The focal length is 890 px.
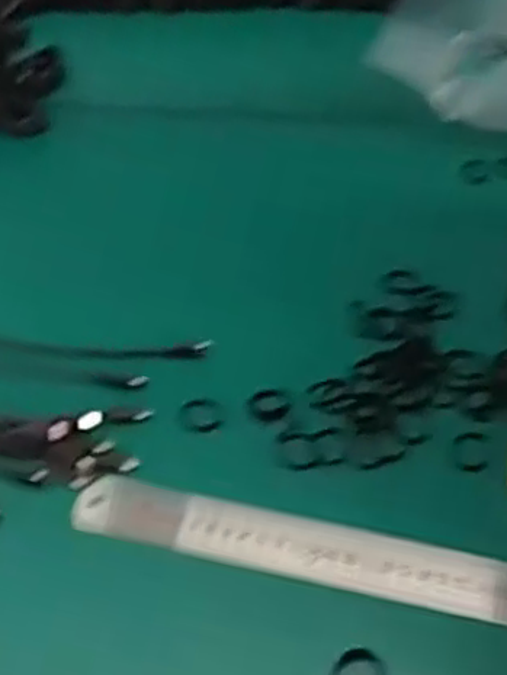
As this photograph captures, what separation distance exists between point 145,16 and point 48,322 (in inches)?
19.27

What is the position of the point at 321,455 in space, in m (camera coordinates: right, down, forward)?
(0.041, 0.071, 0.534)

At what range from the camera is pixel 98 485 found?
1.724 ft

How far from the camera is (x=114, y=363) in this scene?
0.600 metres

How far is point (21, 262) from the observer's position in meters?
0.752

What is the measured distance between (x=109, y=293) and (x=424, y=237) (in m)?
0.264

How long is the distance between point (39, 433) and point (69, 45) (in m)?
0.580

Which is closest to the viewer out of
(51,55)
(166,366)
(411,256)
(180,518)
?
(180,518)

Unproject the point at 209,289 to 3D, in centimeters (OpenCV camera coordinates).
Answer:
(-3.6, -4.0, 73.6)

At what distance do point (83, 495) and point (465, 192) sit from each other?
1.380 feet

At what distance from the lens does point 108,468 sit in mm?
534

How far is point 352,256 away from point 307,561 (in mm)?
306

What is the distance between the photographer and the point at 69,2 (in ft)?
3.435

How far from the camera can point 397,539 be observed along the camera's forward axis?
0.492 meters

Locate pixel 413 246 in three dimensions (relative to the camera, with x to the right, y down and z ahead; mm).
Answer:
(129, -74, 719)

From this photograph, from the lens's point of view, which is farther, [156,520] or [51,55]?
[51,55]

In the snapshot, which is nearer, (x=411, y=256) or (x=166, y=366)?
(x=166, y=366)

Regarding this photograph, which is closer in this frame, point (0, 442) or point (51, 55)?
point (0, 442)

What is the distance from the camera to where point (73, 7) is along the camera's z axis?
104.2 centimetres

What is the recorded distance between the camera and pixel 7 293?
0.732 metres

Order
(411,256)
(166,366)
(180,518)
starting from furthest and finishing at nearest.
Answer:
(411,256) > (166,366) > (180,518)

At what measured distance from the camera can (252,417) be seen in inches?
22.21

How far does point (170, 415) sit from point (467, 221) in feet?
1.033
